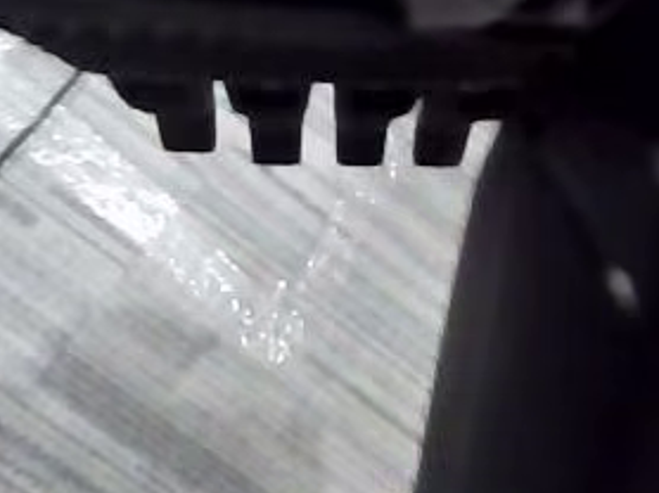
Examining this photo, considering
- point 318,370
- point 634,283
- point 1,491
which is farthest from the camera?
point 318,370

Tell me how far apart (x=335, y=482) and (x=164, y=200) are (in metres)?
0.317

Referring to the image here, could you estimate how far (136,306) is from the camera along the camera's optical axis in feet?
2.129

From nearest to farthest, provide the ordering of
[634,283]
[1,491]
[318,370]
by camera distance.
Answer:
[634,283] < [1,491] < [318,370]

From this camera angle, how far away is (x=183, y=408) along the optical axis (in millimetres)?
643

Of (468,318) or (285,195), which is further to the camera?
(285,195)

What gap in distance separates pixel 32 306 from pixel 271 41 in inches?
23.99

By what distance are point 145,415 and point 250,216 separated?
0.221 m

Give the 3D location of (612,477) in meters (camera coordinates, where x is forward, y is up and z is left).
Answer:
(0.043, -0.014, -0.017)

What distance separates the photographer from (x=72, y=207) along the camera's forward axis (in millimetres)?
650

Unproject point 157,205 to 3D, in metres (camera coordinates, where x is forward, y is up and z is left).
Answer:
(0.689, 0.040, 0.168)

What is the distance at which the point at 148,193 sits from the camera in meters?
0.687

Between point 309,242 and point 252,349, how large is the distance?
0.134m

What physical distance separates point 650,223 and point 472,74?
2.3 cm

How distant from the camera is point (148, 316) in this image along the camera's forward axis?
651 mm

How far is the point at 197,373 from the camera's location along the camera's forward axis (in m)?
0.658

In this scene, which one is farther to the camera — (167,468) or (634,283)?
(167,468)

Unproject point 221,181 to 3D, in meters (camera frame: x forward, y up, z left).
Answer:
(0.730, 0.067, 0.112)

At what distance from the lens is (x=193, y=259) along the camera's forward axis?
2.260ft

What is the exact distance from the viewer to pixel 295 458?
2.219 ft

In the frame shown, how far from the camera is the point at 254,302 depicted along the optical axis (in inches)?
27.74

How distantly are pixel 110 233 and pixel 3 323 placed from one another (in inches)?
4.69

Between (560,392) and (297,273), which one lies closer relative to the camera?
(560,392)
